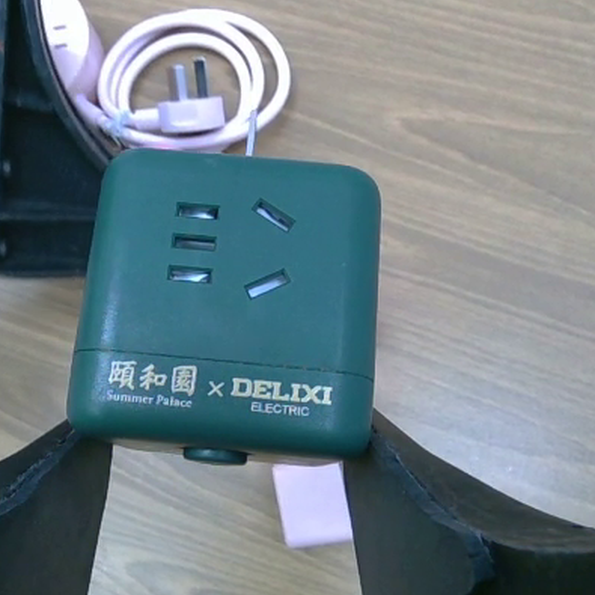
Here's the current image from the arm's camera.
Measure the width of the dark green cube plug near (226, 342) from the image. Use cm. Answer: 5.6
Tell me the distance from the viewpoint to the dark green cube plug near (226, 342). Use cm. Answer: 10.9
